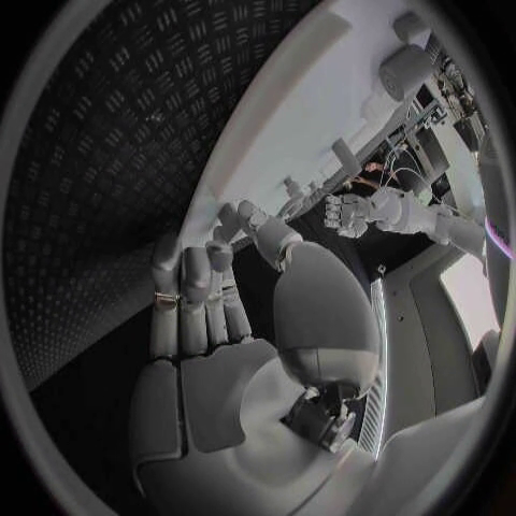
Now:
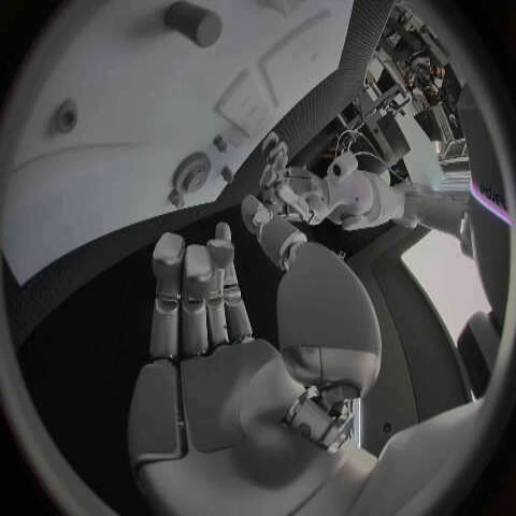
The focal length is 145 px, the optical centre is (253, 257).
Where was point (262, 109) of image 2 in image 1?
[340, 162]
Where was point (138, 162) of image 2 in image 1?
[276, 200]
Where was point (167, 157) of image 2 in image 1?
[287, 196]
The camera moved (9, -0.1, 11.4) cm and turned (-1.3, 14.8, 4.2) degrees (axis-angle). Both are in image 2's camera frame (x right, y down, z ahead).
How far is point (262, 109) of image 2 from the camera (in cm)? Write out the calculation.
In image 1: (340, 162)
Lens distortion: too large to triangulate
Depth ≈ 17.5 cm
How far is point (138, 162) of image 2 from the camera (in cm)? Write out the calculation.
In image 1: (276, 200)
Lens distortion: too large to triangulate
Depth ≈ 10.6 cm
